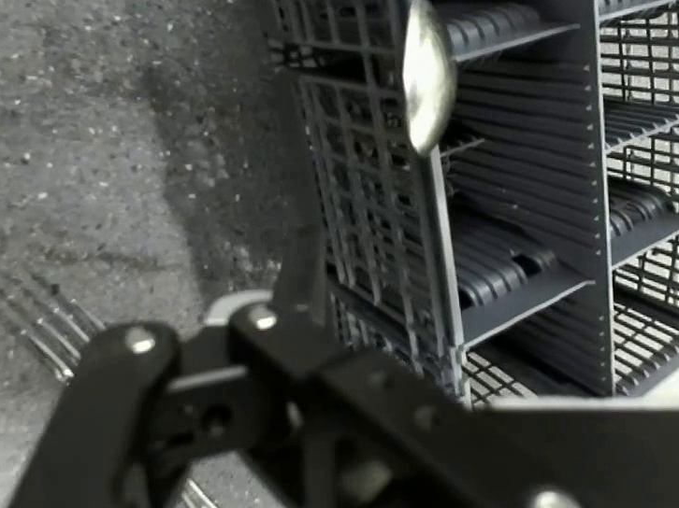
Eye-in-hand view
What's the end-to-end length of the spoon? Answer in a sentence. In real life, the spoon is about 3.9 cm long.
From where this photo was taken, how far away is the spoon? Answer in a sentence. The estimated depth of the spoon from the camera is 17.3 cm.
